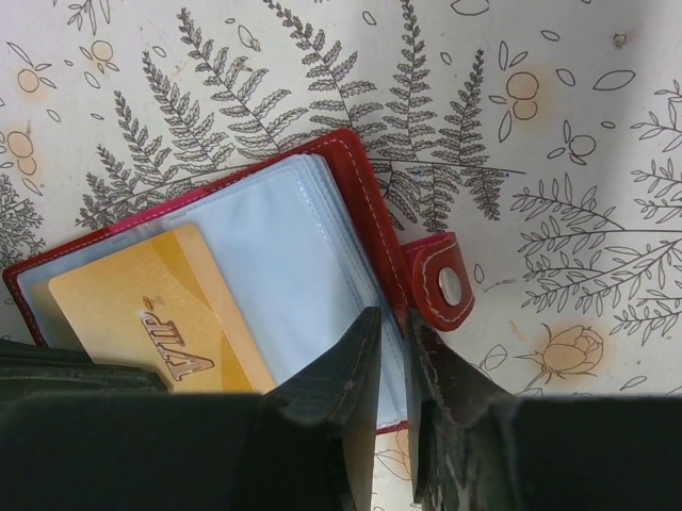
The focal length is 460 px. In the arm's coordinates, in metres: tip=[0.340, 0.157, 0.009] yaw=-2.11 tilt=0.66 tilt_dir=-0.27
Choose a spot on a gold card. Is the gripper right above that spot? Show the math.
Gold card: at (146, 303)
Spot straight below the gripper: (392, 316)
Offset right in the image ≈ -0.088 m
Offset up in the image ≈ 0.001 m
Image right, in the arm's axes = (cos(yaw), sin(yaw)) = (cos(-2.11), sin(-2.11)) = (-0.513, -0.858)
Image up, in the arm's axes = (-sin(yaw), cos(yaw)) = (0.858, -0.513)
Move = offset right * image right + offset up * image up = -0.088 * (-0.513, -0.858) + 0.001 * (0.858, -0.513) = (0.046, 0.075) m
Goal = tip + move = (0.340, 0.157) + (0.046, 0.075) = (0.386, 0.232) m
Length of the move = sqrt(0.046^2 + 0.075^2) = 0.088 m
Lined up (within 0.02 m)? 0.088 >= 0.02, so no
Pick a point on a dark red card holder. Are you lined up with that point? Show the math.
Dark red card holder: at (407, 265)
Spot straight below the gripper: (392, 316)
Offset right in the image ≈ 0.004 m
Offset up in the image ≈ 0.016 m
Image right, in the arm's axes = (cos(yaw), sin(yaw)) = (cos(-2.11), sin(-2.11)) = (-0.513, -0.858)
Image up, in the arm's axes = (-sin(yaw), cos(yaw)) = (0.858, -0.513)
Move = offset right * image right + offset up * image up = 0.004 * (-0.513, -0.858) + 0.016 * (0.858, -0.513) = (0.012, -0.012) m
Goal = tip + move = (0.340, 0.157) + (0.012, -0.012) = (0.352, 0.145) m
Length of the move = sqrt(0.012^2 + (-0.012)^2) = 0.017 m
Lined up (within 0.02 m)? 0.017 < 0.02, so yes
